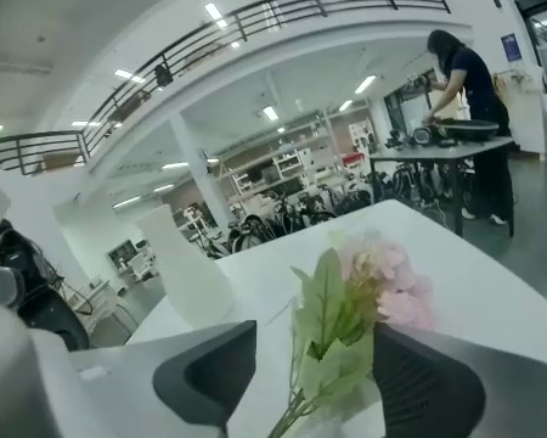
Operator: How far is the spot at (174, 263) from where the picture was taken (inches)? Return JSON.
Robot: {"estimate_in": 10.9}
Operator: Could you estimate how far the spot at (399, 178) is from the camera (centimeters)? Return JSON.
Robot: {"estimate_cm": 189.6}
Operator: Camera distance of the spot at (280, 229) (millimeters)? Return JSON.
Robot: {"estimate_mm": 2181}
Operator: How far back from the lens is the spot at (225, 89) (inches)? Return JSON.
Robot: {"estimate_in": 99.3}
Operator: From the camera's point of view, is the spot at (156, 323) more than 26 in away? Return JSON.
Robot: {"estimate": false}
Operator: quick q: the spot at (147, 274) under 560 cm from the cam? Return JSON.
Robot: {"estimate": true}
